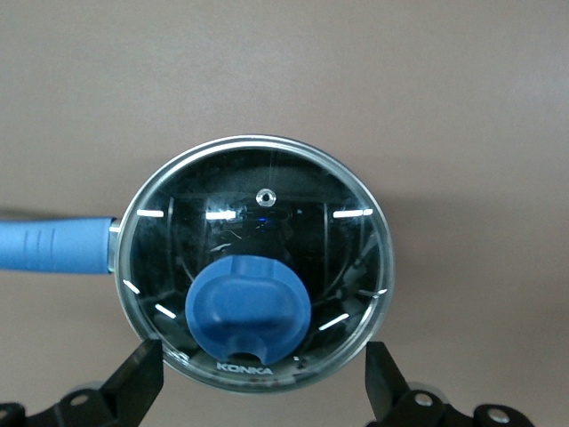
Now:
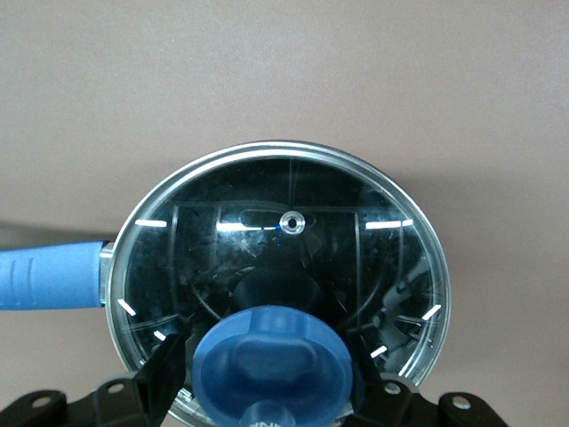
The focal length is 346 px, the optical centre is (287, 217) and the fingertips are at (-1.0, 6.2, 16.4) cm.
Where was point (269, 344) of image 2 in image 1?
[248, 285]
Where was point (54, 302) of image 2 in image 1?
[70, 266]
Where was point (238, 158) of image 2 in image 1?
[224, 148]
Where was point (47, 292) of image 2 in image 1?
[65, 257]
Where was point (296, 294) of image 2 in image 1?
[270, 253]
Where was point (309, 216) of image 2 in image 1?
[285, 203]
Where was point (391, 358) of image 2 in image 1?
[351, 323]
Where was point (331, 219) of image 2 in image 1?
[304, 208]
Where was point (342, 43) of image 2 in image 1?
[312, 60]
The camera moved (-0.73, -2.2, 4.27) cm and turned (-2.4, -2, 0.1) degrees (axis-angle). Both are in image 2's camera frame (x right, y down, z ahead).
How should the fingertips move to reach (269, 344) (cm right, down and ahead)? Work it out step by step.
Same point in image 1: (248, 285)
Lens distortion: small
With the camera's turn undone = (248, 285) rotated by (2.4, 2, -0.1) degrees = (261, 270)
Parallax in y = 270 - 344 = -74 px
Pixels from centre = 270 - 217 = 53 px
Depth = (focal length * move down - pixels from centre * move ahead) / parallax = (346 * (-2.2) - 53 * 4.27) / (-74) = (-761.2 - 226.31) / (-74) = -987.51 / (-74) = 13.3 cm
Right of the camera = (x - centre x) * depth / focal length = (269 - 287) * 13.3 / 346 = -0.7 cm
Down from the camera = (y - centre y) * depth / focal length = (344 - 217) * 13.3 / 346 = 4.9 cm
Offset = (right, down, depth) - fingertips = (-0.7, 4.9, 13.3) - (-1.0, 6.2, 16.4) = (0.3, -1.3, -3.1) cm
If I closed now, would that point be between the fingertips? maybe
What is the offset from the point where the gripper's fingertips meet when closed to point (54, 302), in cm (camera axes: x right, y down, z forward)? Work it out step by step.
Same point in image 1: (70, 266)
Lens distortion: small
With the camera's turn undone = (70, 266) rotated by (2.4, 2, -0.1) degrees = (88, 251)
Parallax in y = 251 - 302 = -51 px
Pixels from centre = 251 - 217 = 34 px
Depth = (focal length * move down - pixels from centre * move ahead) / parallax = (346 * (-2.2) - 34 * 4.27) / (-51) = (-761.2 - 145.18) / (-51) = -906.38 / (-51) = 17.8 cm
Right of the camera = (x - centre x) * depth / focal length = (54 - 287) * 17.8 / 346 = -12.0 cm
Down from the camera = (y - centre y) * depth / focal length = (302 - 217) * 17.8 / 346 = 4.4 cm
Offset = (right, down, depth) - fingertips = (-12.0, 4.4, 17.8) - (-1.0, 6.2, 16.4) = (-11.0, -1.8, 1.4) cm
If I closed now, would that point be between the fingertips? no
